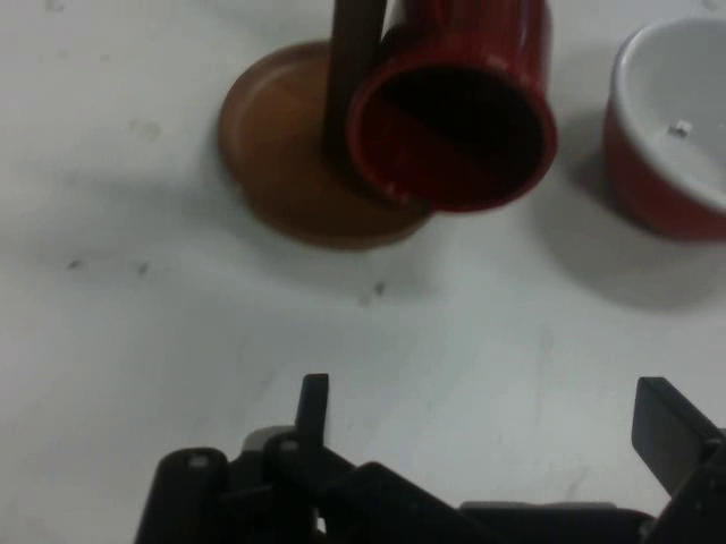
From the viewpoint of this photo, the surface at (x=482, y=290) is 393 millimetres away.
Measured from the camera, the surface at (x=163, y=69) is 447 millimetres away.
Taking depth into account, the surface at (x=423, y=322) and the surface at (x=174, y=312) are 135 millimetres apart.
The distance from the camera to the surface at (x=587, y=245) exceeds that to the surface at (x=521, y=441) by 63 millimetres.
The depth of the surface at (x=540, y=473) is 347 millimetres.
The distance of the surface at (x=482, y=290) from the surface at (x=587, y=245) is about 76 millimetres.
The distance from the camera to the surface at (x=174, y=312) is 367 millimetres.
